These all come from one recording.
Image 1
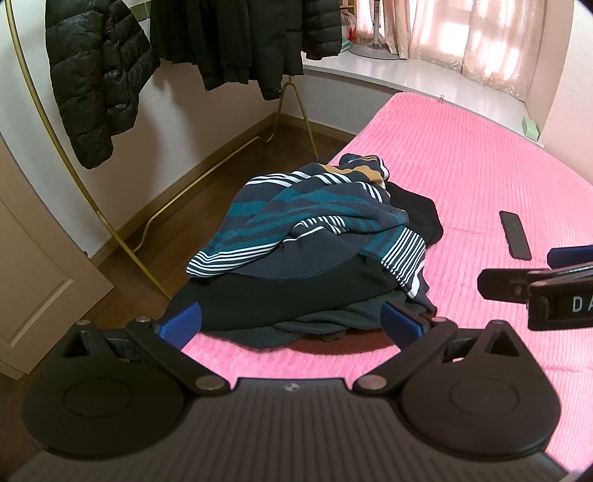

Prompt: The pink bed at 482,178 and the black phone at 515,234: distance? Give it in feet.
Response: 0.8

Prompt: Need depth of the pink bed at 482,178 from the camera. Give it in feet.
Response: 2.4

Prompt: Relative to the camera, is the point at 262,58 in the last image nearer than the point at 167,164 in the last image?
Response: yes

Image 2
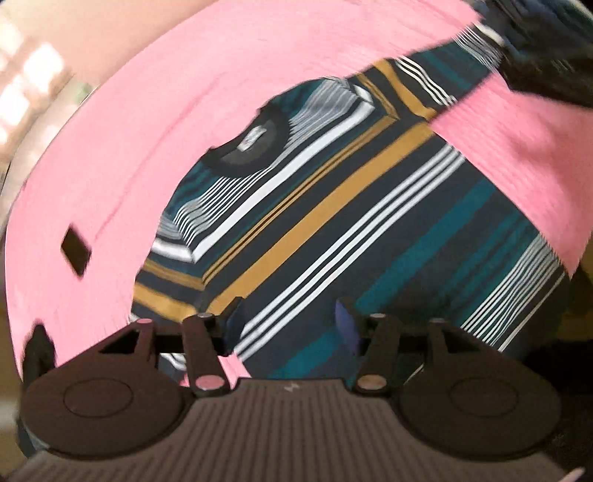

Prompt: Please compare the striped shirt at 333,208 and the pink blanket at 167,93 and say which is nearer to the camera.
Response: striped shirt

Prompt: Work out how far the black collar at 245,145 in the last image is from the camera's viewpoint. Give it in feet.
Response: 1.4

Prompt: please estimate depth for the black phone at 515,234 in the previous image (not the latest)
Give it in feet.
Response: 1.9

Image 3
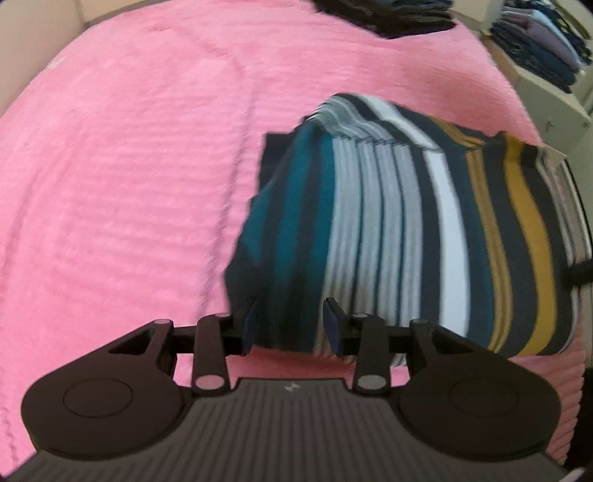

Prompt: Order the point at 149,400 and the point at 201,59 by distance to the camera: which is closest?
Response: point at 149,400

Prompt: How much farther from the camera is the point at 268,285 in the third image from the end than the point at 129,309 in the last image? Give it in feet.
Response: 0.7

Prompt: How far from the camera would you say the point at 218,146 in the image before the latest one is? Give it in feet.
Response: 1.5

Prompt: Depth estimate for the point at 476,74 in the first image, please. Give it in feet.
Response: 4.3

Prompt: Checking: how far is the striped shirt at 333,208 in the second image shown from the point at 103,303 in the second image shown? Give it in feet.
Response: 1.5

